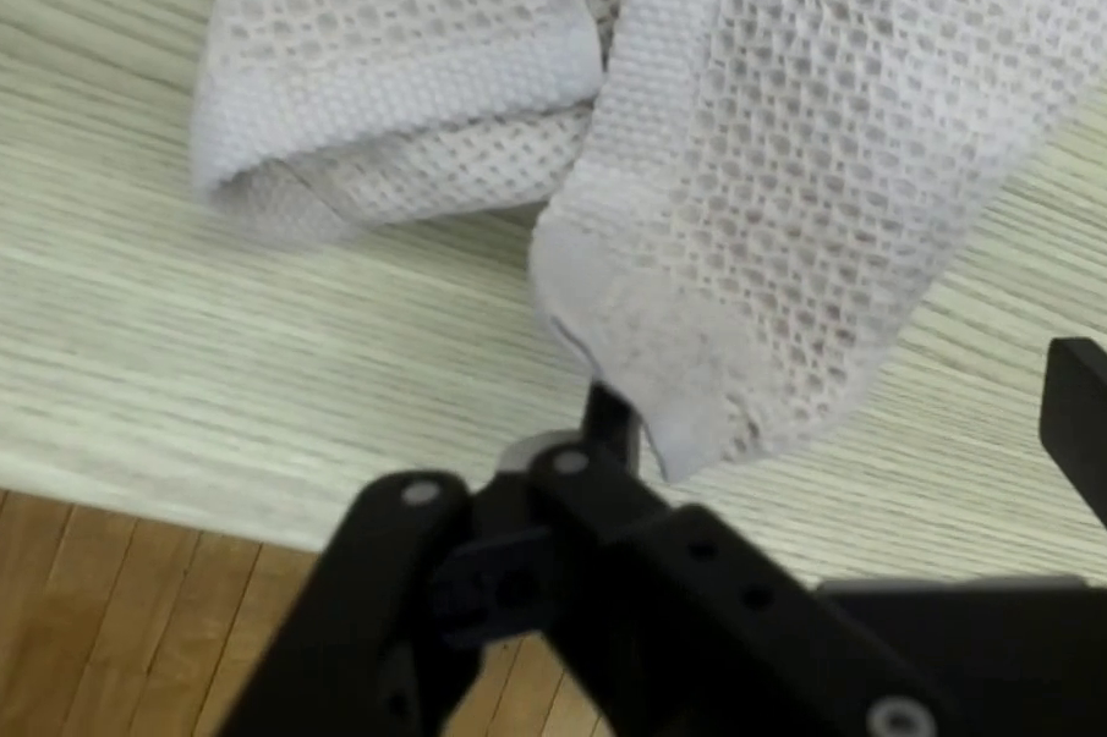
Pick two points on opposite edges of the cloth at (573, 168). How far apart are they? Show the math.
Actual span ≈ 16.0 cm
Edges: (195, 168), (1015, 168)
Span in pixels = 1015 − 195 = 820 px
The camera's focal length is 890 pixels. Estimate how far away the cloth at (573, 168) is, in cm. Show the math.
Distance from the camera = focal length × actual span / span in pixels = 890 × 16.0 / 820 = 17.4 cm
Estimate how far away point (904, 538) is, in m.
0.267
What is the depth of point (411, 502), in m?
0.109
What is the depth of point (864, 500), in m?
0.261
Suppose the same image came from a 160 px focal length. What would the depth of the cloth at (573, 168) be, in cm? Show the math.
Distance from the camera = focal length × actual span / span in pixels = 160 × 16.0 / 820 = 3.1 cm
